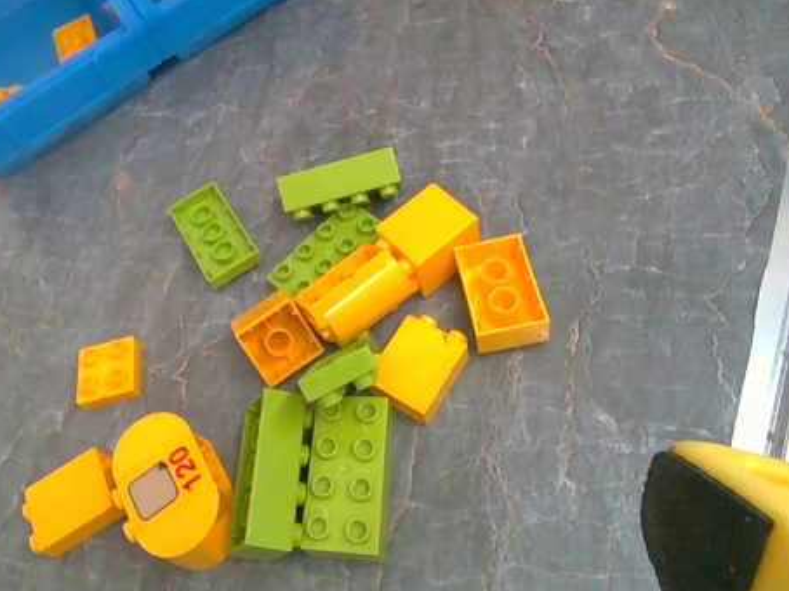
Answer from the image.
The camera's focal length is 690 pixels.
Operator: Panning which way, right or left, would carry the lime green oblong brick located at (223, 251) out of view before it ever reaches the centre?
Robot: Right
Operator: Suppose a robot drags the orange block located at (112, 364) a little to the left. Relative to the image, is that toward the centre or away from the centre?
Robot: Away from the centre
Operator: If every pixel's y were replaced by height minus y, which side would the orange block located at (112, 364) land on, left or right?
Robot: Left
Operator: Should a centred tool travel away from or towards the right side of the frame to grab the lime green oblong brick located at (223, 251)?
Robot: Away from
